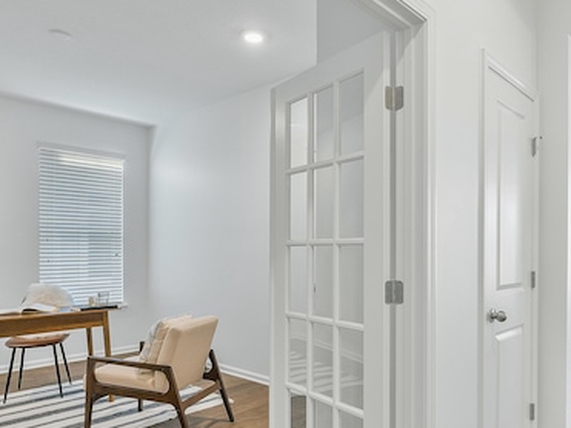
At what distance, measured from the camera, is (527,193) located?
2.34 m

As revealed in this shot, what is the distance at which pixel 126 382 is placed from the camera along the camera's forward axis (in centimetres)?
293

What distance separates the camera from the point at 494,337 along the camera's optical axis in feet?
6.55

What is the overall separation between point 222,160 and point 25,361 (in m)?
2.93

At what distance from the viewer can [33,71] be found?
14.1ft

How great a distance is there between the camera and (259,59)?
392cm

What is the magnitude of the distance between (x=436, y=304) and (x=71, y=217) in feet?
15.7

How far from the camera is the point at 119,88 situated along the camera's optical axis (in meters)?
4.69

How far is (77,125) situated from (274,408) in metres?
4.43

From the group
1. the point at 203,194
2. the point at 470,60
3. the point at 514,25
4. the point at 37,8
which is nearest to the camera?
the point at 470,60

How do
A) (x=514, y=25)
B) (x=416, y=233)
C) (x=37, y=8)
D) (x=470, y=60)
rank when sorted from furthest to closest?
(x=37, y=8), (x=514, y=25), (x=470, y=60), (x=416, y=233)

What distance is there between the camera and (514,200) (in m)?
2.22

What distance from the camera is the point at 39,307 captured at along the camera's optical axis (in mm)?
3559

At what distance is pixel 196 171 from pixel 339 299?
365 cm

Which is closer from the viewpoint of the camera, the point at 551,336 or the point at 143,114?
the point at 551,336

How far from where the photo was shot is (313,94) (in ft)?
6.84

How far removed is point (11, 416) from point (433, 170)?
3555mm

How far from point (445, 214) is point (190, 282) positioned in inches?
155

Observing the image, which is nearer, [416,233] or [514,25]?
[416,233]

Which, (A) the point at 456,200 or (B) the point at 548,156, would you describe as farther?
(B) the point at 548,156

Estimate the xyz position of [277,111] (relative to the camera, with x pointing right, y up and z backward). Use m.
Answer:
(-0.03, 0.49, -2.31)

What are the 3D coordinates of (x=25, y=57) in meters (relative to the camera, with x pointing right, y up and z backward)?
(-2.05, 1.22, -4.02)

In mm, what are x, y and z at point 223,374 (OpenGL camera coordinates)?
(-609, -1634, -4565)
